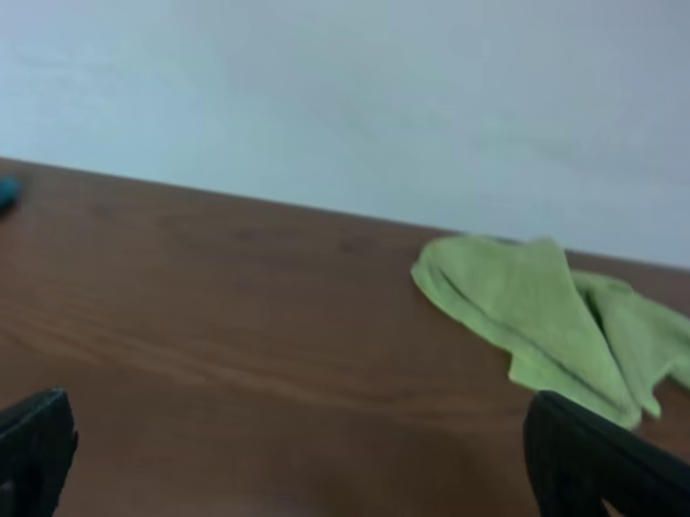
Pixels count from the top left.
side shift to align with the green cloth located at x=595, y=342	right by 27 cm
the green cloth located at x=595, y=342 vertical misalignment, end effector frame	down by 17 cm
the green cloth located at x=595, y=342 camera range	42 cm
